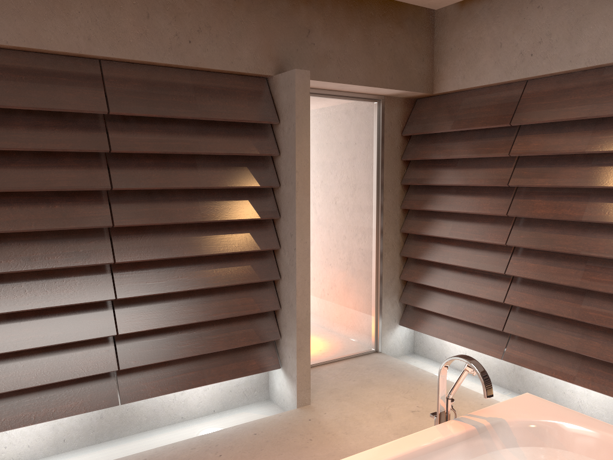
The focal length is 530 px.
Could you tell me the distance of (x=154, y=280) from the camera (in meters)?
2.88

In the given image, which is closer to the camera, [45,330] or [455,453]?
[455,453]

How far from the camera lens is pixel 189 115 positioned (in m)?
2.87

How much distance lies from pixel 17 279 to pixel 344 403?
6.44 ft

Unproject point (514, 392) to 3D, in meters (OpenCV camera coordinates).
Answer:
(1.41, 1.10, 3.61)

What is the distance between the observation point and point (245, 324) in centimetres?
323

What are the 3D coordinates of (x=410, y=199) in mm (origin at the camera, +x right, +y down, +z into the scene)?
(812, -241, 4152)

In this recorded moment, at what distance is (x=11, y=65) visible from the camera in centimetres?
250

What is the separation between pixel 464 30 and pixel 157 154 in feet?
7.47

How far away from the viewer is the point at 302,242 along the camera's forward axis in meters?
3.13

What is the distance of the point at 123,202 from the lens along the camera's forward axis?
278cm

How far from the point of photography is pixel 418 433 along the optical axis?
72.9 inches

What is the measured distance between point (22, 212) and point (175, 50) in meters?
1.15

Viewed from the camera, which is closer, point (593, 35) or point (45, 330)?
point (45, 330)

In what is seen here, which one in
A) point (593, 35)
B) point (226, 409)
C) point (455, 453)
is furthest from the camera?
point (226, 409)

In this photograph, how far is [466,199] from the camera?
370 cm

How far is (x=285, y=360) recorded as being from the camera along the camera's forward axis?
3.29 meters

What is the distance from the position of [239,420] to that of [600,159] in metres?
2.57

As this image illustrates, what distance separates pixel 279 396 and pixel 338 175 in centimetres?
160

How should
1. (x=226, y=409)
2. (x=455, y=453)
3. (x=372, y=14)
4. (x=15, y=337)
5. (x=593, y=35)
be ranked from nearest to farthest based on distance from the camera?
(x=455, y=453)
(x=15, y=337)
(x=593, y=35)
(x=226, y=409)
(x=372, y=14)

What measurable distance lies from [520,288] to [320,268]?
136 cm

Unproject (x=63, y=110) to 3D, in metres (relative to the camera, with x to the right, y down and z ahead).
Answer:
(-1.17, -0.57, 2.54)

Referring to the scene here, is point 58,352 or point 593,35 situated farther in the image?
point 593,35
